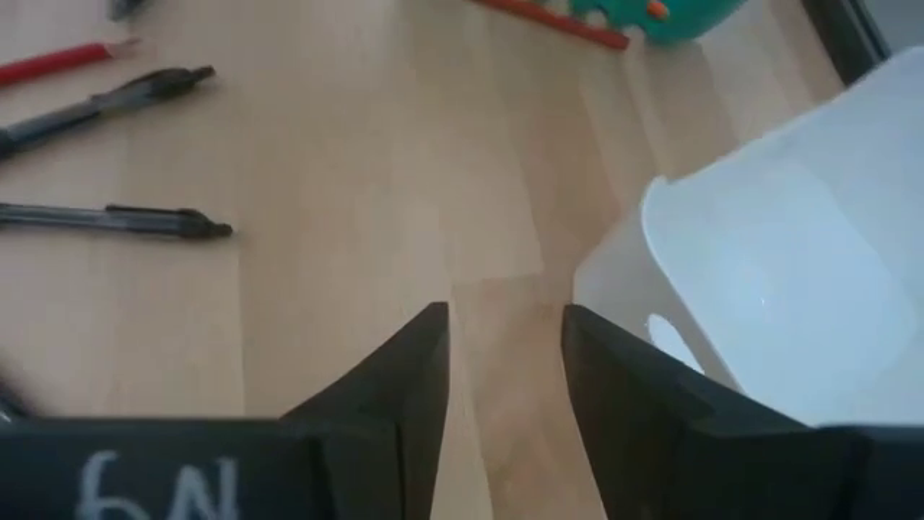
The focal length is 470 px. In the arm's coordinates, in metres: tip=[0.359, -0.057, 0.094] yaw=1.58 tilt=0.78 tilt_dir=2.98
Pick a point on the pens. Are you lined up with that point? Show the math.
Pens: at (117, 218)
Spot straight below the gripper: (445, 396)
Gap right in the picture ≈ -0.143 m
Gap up in the picture ≈ 0.067 m
Picture right, in the arm's axes = (cos(yaw), sin(yaw)) = (cos(1.58), sin(1.58)) = (-0.009, 1.000)
Picture up, in the arm's axes = (-sin(yaw), cos(yaw)) = (-1.000, -0.009)
Move = gap right × picture right + gap up × picture up = -0.143 × (-0.009, 1.000) + 0.067 × (-1.000, -0.009) = (-0.066, -0.144) m
Target = tip + move = (0.359, -0.057) + (-0.066, -0.144) = (0.293, -0.201) m
Length of the move = √((-0.066)² + (-0.144)²) = 0.158 m
Lined up (within 0.02 m)? 0.158 ≥ 0.02, so no
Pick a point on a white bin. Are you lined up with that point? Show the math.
White bin: at (781, 247)
Spot straight below the gripper: (445, 396)
Gap right in the picture ≈ 0.186 m
Gap up in the picture ≈ 0.082 m
Picture right, in the arm's axes = (cos(yaw), sin(yaw)) = (cos(1.58), sin(1.58)) = (-0.009, 1.000)
Picture up, in the arm's axes = (-sin(yaw), cos(yaw)) = (-1.000, -0.009)
Move = gap right × picture right + gap up × picture up = 0.186 × (-0.009, 1.000) + 0.082 × (-1.000, -0.009) = (-0.084, 0.185) m
Target = tip + move = (0.359, -0.057) + (-0.084, 0.185) = (0.275, 0.128) m
Length of the move = √((-0.084)² + 0.185²) = 0.203 m
Lined up (within 0.02 m)? 0.203 ≥ 0.02, so no
